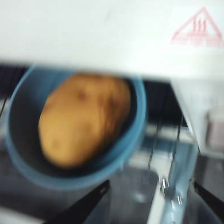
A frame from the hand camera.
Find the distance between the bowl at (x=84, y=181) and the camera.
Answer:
about 194 millimetres
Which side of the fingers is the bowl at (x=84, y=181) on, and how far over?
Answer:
left 49 millimetres
